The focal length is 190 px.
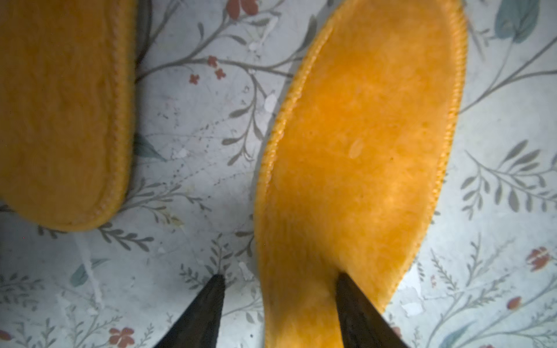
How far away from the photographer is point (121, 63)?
0.233ft

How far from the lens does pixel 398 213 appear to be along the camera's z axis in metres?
0.086

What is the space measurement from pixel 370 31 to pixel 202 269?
118mm

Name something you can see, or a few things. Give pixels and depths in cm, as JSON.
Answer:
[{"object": "floral mat", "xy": [195, 135], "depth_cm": 8.2}, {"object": "orange insole", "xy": [361, 150], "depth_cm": 8.0}]

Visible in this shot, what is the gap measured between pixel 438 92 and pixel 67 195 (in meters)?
0.153

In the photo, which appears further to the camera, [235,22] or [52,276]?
[52,276]

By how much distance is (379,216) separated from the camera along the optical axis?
87mm

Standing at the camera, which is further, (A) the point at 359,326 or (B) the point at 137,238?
(B) the point at 137,238

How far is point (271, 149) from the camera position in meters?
0.080

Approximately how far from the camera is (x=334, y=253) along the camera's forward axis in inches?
3.50

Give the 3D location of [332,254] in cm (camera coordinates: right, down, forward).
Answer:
(2.5, 3.4, 8.9)

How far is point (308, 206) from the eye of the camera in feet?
0.278

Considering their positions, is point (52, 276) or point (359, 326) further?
point (52, 276)

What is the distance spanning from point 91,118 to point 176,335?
0.259 feet

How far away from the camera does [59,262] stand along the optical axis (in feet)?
0.306

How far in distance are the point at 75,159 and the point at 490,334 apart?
0.706 feet

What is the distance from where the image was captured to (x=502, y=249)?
0.309 ft

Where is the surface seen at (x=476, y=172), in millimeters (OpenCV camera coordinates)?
(88, 0, 86)
